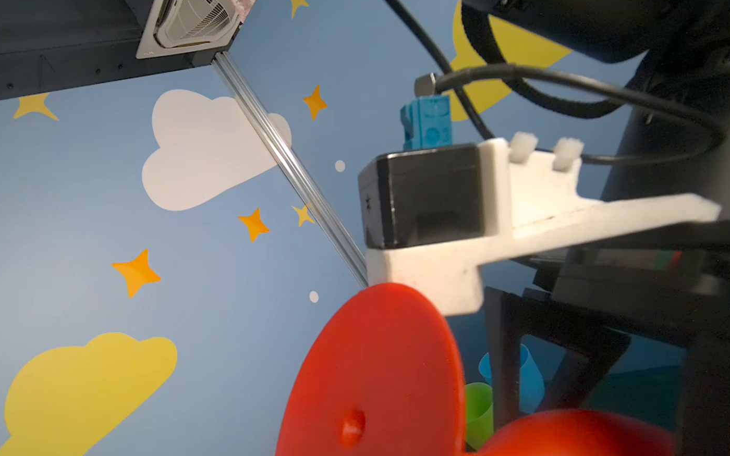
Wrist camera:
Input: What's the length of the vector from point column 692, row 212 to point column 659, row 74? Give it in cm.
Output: 6.2 cm
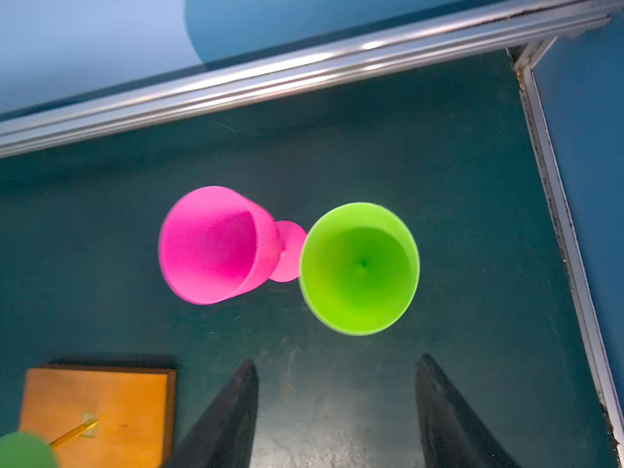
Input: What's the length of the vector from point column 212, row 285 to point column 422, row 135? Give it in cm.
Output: 28.9 cm
